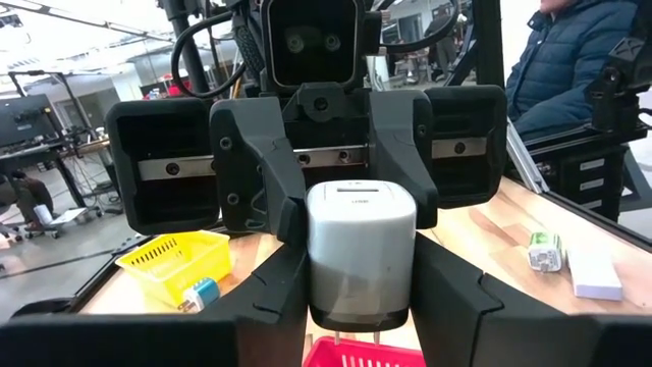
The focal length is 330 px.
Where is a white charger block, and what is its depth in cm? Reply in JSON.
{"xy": [361, 210], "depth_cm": 8.0}
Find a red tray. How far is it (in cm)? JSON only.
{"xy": [354, 351], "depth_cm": 24.8}
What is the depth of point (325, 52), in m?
0.170
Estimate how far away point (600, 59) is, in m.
0.898
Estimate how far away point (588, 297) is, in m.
0.305
